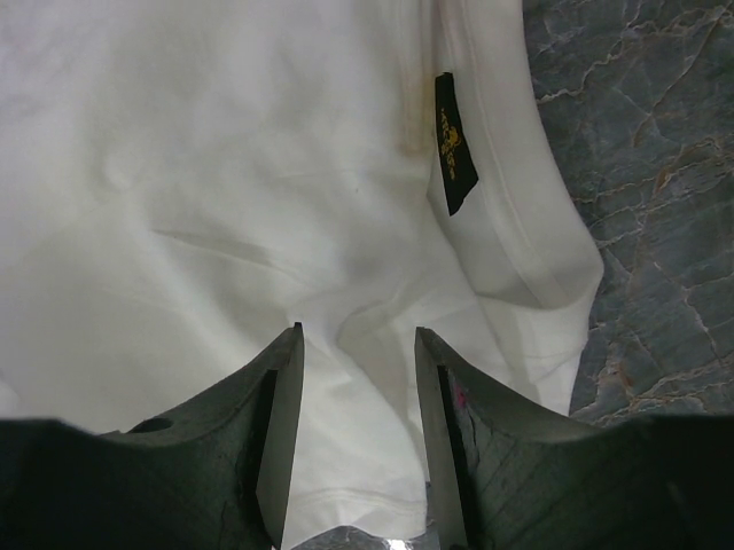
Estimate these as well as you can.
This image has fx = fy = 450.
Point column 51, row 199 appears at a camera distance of 17.3 centimeters.
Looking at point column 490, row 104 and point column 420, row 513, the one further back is point column 420, row 513.
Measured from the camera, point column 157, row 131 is 16.7 centimeters away.
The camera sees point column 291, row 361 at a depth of 12.1 centimeters.
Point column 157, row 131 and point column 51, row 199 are 5.2 centimeters apart.
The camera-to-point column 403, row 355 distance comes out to 18.1 centimeters.
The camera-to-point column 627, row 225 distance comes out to 16.9 centimeters.
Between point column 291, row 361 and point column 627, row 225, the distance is 13.6 centimeters.
